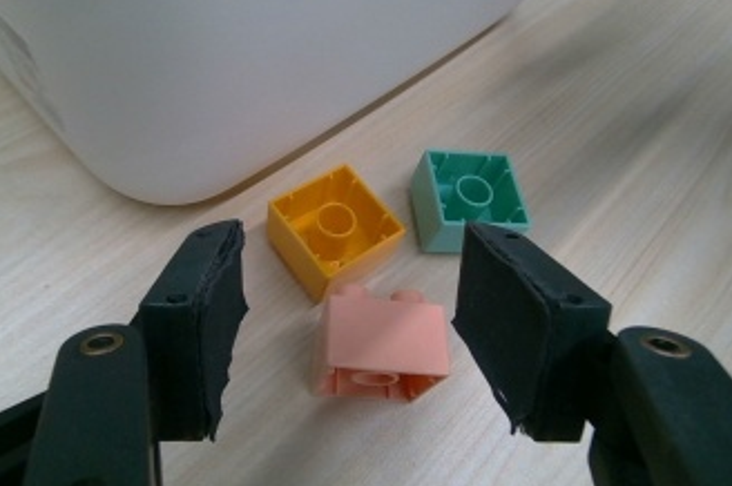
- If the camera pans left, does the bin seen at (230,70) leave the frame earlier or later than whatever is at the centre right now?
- Later.
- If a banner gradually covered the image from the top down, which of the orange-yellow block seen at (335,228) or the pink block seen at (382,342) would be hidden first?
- The orange-yellow block.
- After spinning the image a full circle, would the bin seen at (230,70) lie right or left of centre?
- Left.
